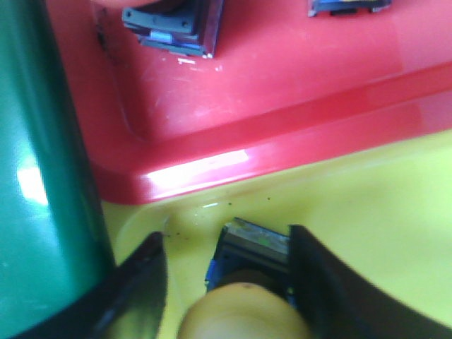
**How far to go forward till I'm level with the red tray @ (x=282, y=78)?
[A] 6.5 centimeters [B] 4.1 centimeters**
A

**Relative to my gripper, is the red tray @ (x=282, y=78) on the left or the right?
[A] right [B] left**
A

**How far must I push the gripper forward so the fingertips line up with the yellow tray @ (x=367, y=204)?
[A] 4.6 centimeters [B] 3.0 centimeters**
A

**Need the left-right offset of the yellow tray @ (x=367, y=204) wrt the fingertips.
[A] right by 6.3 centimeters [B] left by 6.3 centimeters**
A

